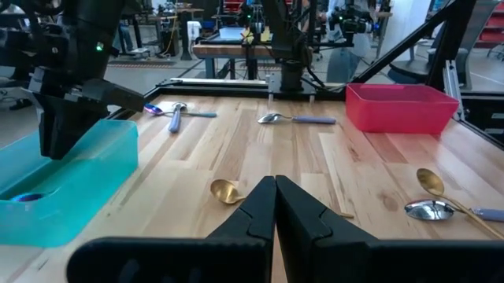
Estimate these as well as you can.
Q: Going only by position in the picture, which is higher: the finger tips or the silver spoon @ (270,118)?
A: the silver spoon @ (270,118)
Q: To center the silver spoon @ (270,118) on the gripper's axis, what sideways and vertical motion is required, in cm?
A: right by 2.4; down by 8.1
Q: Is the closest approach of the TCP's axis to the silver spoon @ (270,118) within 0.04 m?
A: nope
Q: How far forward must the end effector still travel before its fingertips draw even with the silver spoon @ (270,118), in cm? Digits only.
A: 44.1
